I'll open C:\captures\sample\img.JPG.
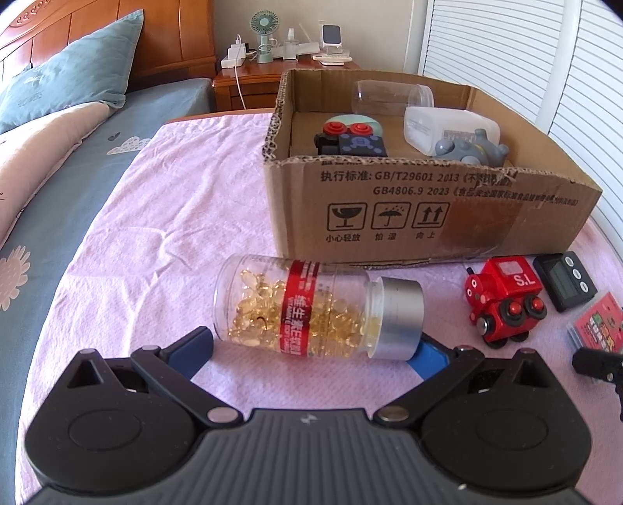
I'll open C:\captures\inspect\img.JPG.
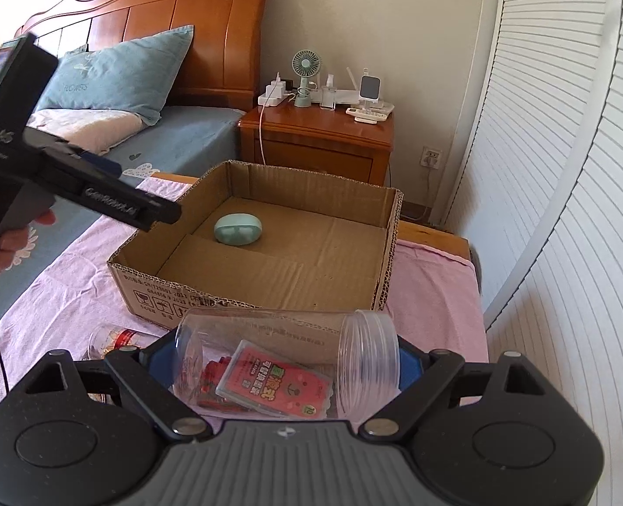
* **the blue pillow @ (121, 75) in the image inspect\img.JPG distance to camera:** 86 centimetres
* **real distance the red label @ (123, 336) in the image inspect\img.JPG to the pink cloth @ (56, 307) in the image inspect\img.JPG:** 16 centimetres
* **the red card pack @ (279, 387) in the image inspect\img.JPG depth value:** 10 centimetres
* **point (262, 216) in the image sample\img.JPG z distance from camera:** 22 centimetres
